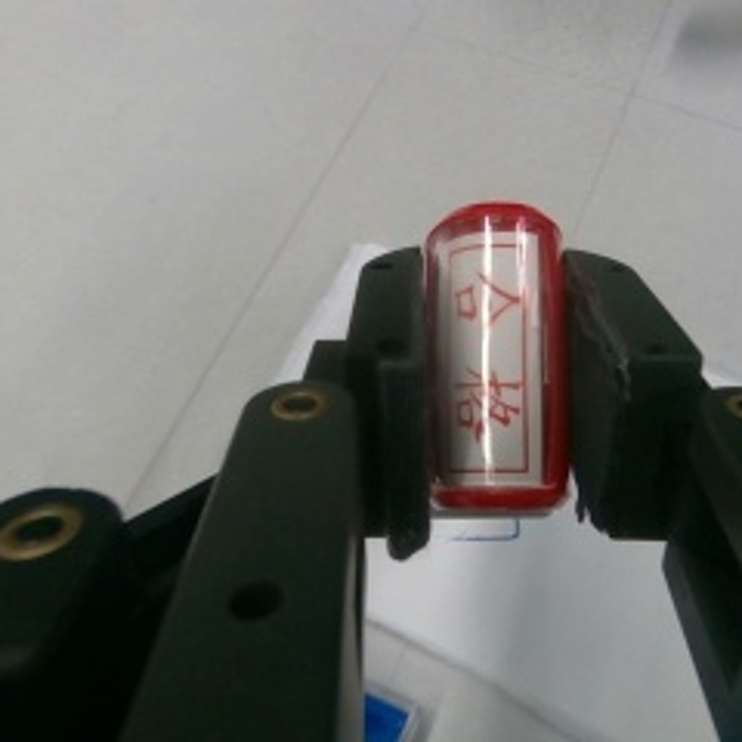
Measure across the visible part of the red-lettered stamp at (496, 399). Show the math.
True size ≈ 4.9 cm
Endpoints: (491, 202), (500, 514)
Apparent size = √((500 - 491)² + (514 - 202)²) = 312 px
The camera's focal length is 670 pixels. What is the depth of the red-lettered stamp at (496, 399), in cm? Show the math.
Depth = focal length × true size / apparent size = 670 × 4.9 / 312 = 10.5 cm
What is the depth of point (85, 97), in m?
0.258
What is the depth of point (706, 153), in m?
0.245
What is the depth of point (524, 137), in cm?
24.8
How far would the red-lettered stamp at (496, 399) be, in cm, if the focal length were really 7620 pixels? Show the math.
Depth = focal length × true size / apparent size = 7620 × 4.9 / 312 = 119.7 cm
